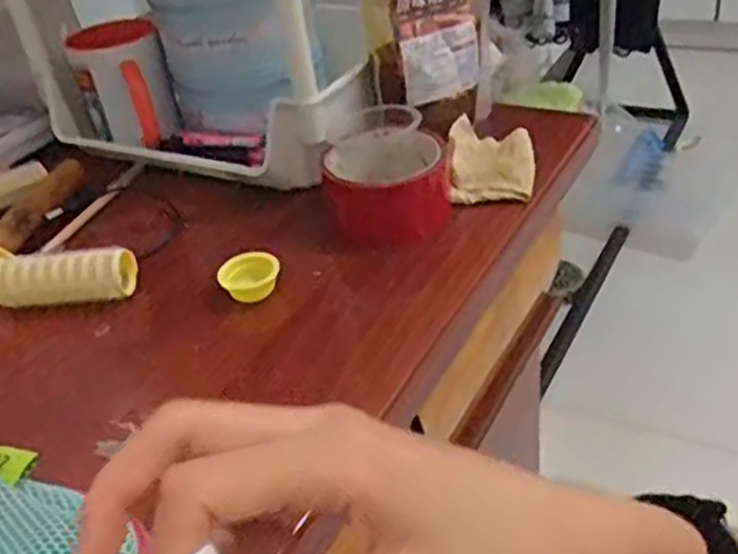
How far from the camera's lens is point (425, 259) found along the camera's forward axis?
52.9cm

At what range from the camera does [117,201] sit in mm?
615

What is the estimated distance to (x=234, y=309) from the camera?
1.619ft

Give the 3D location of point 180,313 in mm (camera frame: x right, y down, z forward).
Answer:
(-119, 23, 495)

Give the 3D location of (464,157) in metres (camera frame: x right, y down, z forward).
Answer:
(0.071, -0.088, 0.578)

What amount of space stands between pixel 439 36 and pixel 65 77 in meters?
0.327

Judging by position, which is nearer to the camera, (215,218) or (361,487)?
(361,487)

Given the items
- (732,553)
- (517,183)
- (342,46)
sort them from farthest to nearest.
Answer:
(342,46) > (517,183) > (732,553)

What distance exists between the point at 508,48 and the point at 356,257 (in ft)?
2.265

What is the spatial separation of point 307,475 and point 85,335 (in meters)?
0.335

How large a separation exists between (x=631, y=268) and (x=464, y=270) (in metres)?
1.467

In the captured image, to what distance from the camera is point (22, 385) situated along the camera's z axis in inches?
18.39

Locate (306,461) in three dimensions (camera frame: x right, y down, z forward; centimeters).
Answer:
(-1.6, 4.8, 20.4)

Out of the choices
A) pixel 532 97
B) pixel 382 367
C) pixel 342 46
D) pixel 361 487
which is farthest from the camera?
pixel 532 97

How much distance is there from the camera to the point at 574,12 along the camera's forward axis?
141.9 centimetres

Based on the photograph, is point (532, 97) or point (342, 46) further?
point (532, 97)

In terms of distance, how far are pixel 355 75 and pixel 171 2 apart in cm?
16.3

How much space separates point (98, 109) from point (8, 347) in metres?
0.262

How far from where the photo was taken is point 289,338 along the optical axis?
486 millimetres

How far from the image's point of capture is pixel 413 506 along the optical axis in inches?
8.19

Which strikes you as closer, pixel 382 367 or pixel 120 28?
pixel 382 367

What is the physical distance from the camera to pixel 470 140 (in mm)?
602

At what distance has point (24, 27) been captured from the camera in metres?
0.644
